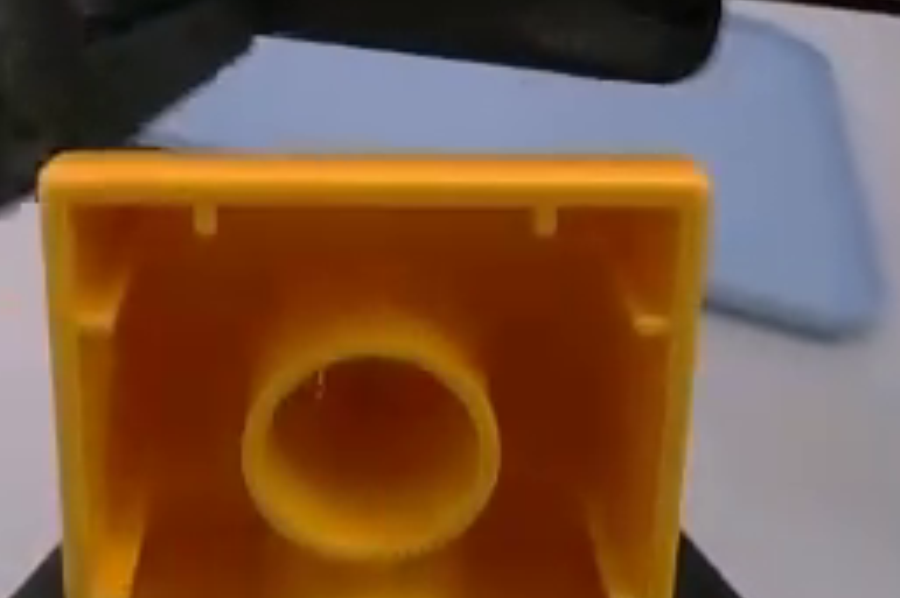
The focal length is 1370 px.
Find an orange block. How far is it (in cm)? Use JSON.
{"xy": [372, 396], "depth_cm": 7.2}
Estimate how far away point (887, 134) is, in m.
0.702
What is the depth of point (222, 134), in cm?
55.1
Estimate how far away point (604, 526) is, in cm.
7.2
